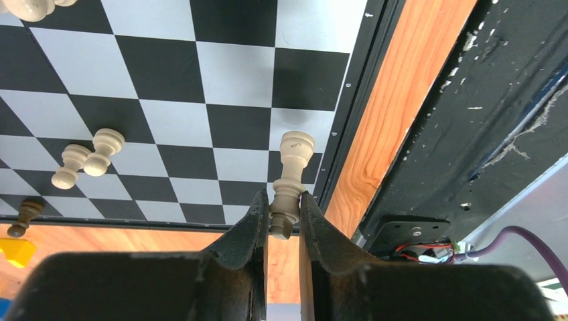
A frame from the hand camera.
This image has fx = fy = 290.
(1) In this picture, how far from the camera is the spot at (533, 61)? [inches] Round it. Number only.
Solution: 6
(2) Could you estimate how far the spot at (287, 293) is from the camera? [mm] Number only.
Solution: 522
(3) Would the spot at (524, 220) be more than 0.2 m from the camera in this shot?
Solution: Yes
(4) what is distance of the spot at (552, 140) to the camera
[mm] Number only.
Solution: 202
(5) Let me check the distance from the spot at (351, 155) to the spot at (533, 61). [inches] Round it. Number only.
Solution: 5
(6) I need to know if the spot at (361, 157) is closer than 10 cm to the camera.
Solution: No
